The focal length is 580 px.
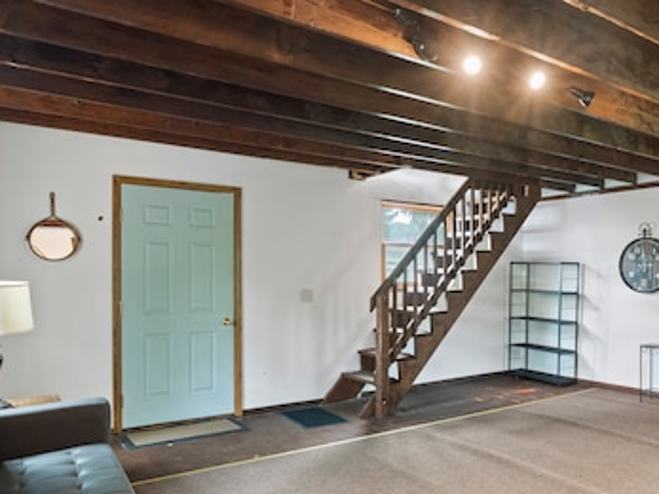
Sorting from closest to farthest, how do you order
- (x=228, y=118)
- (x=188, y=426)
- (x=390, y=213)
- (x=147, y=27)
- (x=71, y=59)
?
1. (x=147, y=27)
2. (x=71, y=59)
3. (x=228, y=118)
4. (x=188, y=426)
5. (x=390, y=213)

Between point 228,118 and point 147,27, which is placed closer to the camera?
point 147,27

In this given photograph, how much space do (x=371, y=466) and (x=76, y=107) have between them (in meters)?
3.25

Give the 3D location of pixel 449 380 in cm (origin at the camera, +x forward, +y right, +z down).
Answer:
(675, 146, 162)

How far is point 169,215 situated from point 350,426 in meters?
2.39

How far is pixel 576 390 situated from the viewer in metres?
6.04

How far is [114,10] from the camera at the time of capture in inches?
99.7

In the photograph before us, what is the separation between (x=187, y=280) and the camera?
5329 millimetres

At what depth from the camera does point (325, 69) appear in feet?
9.81

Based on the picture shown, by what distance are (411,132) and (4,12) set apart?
2504 millimetres

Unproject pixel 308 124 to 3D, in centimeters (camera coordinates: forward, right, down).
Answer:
(426, -12, -87)

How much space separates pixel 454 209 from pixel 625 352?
251 cm

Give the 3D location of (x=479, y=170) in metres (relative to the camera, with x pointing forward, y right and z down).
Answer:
(5.72, 1.54, -0.78)

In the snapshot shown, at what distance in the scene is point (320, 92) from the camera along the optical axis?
340cm

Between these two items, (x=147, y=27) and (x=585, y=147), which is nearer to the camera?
(x=147, y=27)

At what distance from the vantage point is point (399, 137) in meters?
4.30

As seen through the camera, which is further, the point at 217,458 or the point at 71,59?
the point at 217,458

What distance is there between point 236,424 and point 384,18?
3.81 metres

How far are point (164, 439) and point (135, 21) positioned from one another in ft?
11.1

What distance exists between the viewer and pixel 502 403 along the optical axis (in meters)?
5.58

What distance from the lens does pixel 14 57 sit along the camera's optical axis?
126 inches

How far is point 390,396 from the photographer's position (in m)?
5.38

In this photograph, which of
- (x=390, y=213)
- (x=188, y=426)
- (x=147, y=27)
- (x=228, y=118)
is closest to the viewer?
(x=147, y=27)
